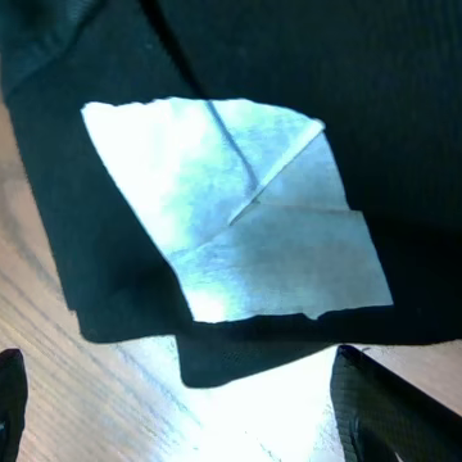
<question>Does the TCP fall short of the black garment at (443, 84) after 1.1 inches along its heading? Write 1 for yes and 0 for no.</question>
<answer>1</answer>
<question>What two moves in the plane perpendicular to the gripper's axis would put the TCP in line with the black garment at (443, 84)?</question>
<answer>The gripper should go 2.8 inches right and 2.4 inches up.</answer>
